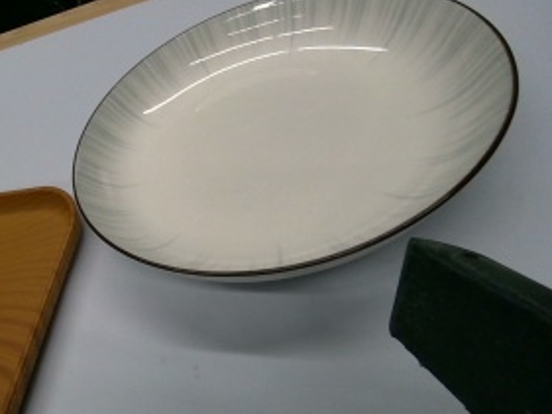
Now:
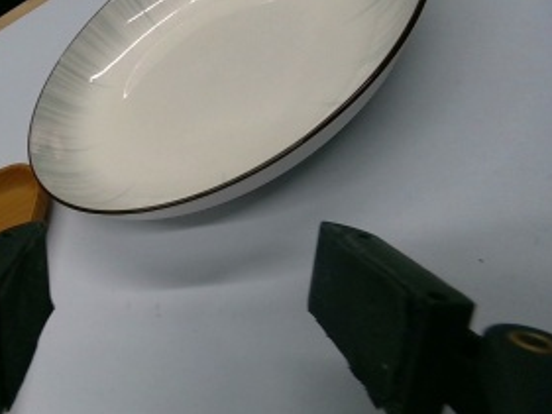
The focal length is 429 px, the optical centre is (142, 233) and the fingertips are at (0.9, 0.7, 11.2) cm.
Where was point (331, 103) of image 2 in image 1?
[396, 196]
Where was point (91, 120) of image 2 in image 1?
[135, 157]
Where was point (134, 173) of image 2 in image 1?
[178, 223]
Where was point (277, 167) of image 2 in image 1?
[343, 259]
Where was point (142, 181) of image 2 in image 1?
[188, 234]
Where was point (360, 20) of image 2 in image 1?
[430, 117]
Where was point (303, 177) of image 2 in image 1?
[361, 263]
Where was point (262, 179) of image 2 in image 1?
[324, 267]
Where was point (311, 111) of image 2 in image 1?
[374, 201]
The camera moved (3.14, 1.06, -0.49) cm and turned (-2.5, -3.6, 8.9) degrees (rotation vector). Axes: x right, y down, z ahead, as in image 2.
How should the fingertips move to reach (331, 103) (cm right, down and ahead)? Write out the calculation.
In image 1: (396, 196)
Lens distortion: small
Without the rotation = (396, 196) rotated by (2.5, 3.6, -8.9) degrees = (425, 132)
Parallax in x = 425 - 331 = 94 px
Pixels from centre = 425 - 142 = 283 px
Depth = (focal length × move right - pixels from centre × move ahead) / parallax = (429 × 3.14 - 283 × (-0.49)) / 94 = (1347.06 - (-138.67)) / 94 = 1485.73 / 94 = 15.8 cm
Right of the camera = (x - centre x) × depth / focal length = (331 - 142) × 15.8 / 429 = 7.0 cm
Down from the camera = (y - centre y) × depth / focal length = (103 - 233) × 15.8 / 429 = -4.8 cm
From the fingertips = (right, down, depth) - fingertips = (7.0, -4.8, 15.8) - (0.9, 0.7, 11.2) = (6.1, -5.5, 4.6) cm
Between the fingers? no
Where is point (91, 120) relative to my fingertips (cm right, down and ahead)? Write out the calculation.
In image 1: (135, 157)
Lens distortion: small
Without the rotation = (135, 157) rotated by (2.5, 3.6, -8.9) degrees = (149, 138)
Parallax in x = 149 - 91 = 58 px
Pixels from centre = 149 - 142 = 7 px
Depth = (focal length × move right - pixels from centre × move ahead) / parallax = (429 × 3.14 - 7 × (-0.49)) / 58 = (1347.06 - (-3.43)) / 58 = 1350.49 / 58 = 23.3 cm
Right of the camera = (x - centre x) × depth / focal length = (91 - 142) × 23.3 / 429 = -2.8 cm
Down from the camera = (y - centre y) × depth / focal length = (120 - 233) × 23.3 / 429 = -6.1 cm
From the fingertips = (right, down, depth) - fingertips = (-2.8, -6.1, 23.3) - (0.9, 0.7, 11.2) = (-3.7, -6.8, 12.1) cm
Between the fingers? no
